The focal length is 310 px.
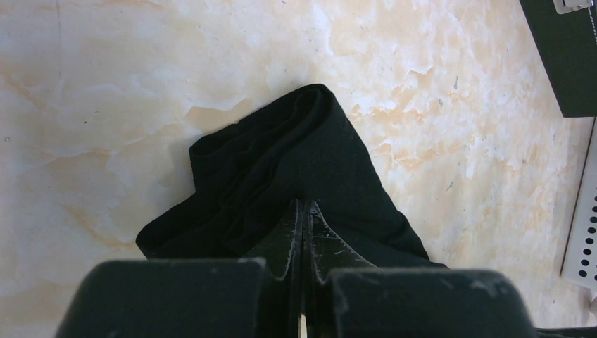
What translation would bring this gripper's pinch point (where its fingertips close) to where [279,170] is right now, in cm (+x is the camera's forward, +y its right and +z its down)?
(-0.5, -1.1, -1.9)

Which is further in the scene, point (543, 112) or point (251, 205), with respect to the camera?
point (543, 112)

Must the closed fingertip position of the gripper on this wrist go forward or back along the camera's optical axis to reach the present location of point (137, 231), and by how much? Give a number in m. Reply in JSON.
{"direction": "back", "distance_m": 0.026}

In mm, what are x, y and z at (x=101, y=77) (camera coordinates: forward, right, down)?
(112, -75, -34)

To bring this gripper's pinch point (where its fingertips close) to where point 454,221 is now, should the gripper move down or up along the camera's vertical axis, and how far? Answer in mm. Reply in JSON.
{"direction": "down", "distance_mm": 25}

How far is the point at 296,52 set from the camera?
0.514 ft

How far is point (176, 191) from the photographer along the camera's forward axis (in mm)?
131

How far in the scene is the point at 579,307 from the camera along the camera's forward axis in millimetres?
492

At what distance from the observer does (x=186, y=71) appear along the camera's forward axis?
0.128 meters

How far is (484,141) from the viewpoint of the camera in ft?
0.893

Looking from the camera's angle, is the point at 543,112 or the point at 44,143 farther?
the point at 543,112

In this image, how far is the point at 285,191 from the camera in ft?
0.484

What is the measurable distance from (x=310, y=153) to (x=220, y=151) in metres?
0.044

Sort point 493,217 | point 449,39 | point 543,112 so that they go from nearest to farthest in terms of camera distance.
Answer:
point 449,39 < point 493,217 < point 543,112

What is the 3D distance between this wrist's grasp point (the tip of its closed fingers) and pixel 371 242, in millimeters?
63

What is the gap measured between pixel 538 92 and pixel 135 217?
39.7 centimetres

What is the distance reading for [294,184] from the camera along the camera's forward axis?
0.494ft

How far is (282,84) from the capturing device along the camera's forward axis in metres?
0.154

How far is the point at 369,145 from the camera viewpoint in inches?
7.57

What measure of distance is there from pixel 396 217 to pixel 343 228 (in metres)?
0.047

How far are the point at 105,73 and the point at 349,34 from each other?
4.94 inches

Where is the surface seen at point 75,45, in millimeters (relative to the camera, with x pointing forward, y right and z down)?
(107, -81, -44)

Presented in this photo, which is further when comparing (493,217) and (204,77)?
(493,217)

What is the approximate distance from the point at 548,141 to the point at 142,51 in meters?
0.426

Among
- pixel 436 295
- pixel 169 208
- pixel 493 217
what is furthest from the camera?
pixel 493 217

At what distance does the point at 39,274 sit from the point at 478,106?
303 millimetres

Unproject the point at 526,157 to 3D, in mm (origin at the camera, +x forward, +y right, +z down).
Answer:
(327, 243, -13)
